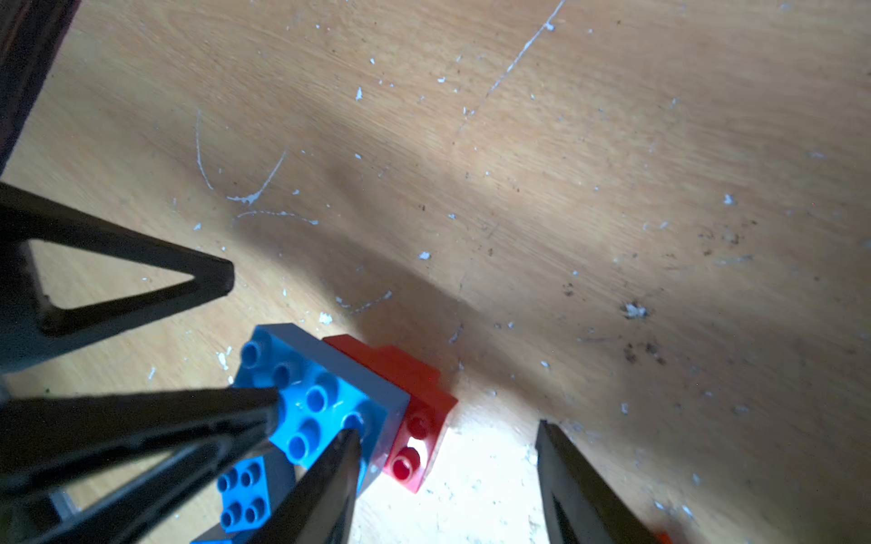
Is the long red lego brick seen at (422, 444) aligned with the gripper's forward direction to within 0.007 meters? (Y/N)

N

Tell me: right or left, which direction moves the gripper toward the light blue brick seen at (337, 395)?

left

